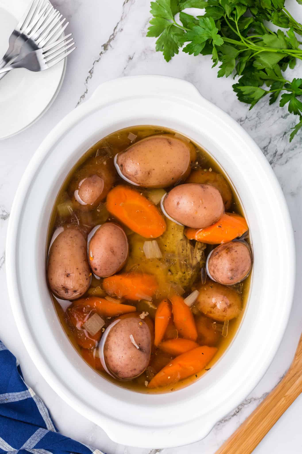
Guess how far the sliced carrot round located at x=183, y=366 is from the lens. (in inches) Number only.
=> 19.7
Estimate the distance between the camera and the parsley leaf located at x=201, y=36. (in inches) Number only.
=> 18.3
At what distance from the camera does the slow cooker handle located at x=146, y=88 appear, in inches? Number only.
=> 17.4
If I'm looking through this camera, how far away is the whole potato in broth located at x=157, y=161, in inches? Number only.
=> 18.8
